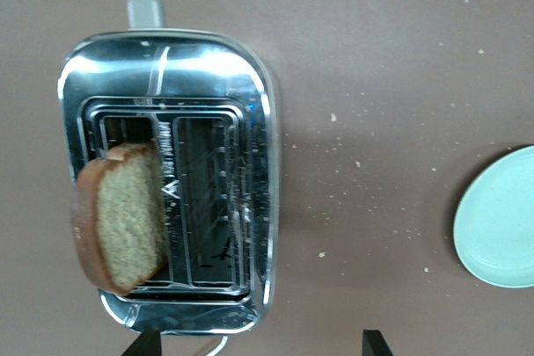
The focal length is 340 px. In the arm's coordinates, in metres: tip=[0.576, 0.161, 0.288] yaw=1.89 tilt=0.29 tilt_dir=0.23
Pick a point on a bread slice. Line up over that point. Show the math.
Bread slice: at (118, 209)
Where the gripper would land: (274, 233)
Gap right in the picture ≈ -0.106 m
Gap up in the picture ≈ 0.034 m
Picture right, in the arm's axes = (cos(yaw), sin(yaw)) = (cos(1.89), sin(1.89)) = (-0.314, 0.949)
Picture up, in the arm's axes = (-sin(yaw), cos(yaw)) = (-0.949, -0.314)
Move = gap right × picture right + gap up × picture up = -0.106 × (-0.314, 0.949) + 0.034 × (-0.949, -0.314) = (0.001, -0.111) m
New position = tip + move = (0.576, 0.161) + (0.001, -0.111) = (0.577, 0.050) m
Distance to move = √(0.001² + (-0.111)²) = 0.111 m
Lined up already (within 0.02 m)? 0.111 ≥ 0.02, so no
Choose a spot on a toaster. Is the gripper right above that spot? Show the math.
Toaster: at (190, 92)
Where the gripper would land: (274, 233)
Gap right in the picture ≈ -0.054 m
Gap up in the picture ≈ 0.107 m
Picture right, in the arm's axes = (cos(yaw), sin(yaw)) = (cos(1.89), sin(1.89)) = (-0.314, 0.949)
Picture up, in the arm's axes = (-sin(yaw), cos(yaw)) = (-0.949, -0.314)
Move = gap right × picture right + gap up × picture up = -0.054 × (-0.314, 0.949) + 0.107 × (-0.949, -0.314) = (-0.085, -0.085) m
New position = tip + move = (0.576, 0.161) + (-0.085, -0.085) = (0.491, 0.076) m
Distance to move = √((-0.085)² + (-0.085)²) = 0.120 m
Lined up (within 0.02 m)? 0.120 ≥ 0.02, so no
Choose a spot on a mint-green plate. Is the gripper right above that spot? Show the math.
Mint-green plate: at (508, 215)
Where the gripper would land: (274, 233)
Gap right in the picture ≈ 0.302 m
Gap up in the picture ≈ -0.062 m (measured in the arm's xy plane; from this camera angle, the point appears above the landing spot)
Picture right, in the arm's axes = (cos(yaw), sin(yaw)) = (cos(1.89), sin(1.89)) = (-0.314, 0.949)
Picture up, in the arm's axes = (-sin(yaw), cos(yaw)) = (-0.949, -0.314)
Move = gap right × picture right + gap up × picture up = 0.302 × (-0.314, 0.949) + (-0.062) × (-0.949, -0.314) = (-0.036, 0.306) m
New position = tip + move = (0.576, 0.161) + (-0.036, 0.306) = (0.540, 0.467) m
Distance to move = √((-0.036)² + 0.306²) = 0.308 m
Lined up (within 0.02 m)? 0.308 ≥ 0.02, so no
